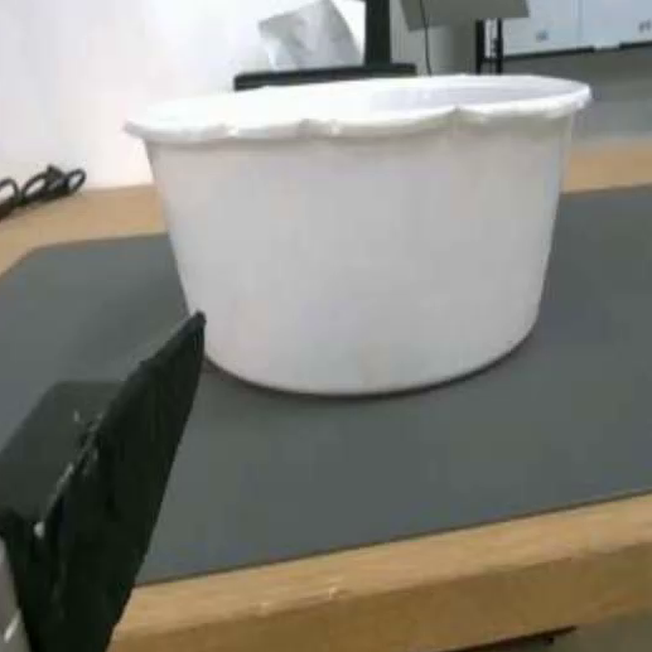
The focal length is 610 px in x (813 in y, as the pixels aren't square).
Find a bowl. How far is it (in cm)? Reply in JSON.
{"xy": [357, 251], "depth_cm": 23.9}
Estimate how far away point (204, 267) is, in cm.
26.9
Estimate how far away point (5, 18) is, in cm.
71.1
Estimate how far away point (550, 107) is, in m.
0.24
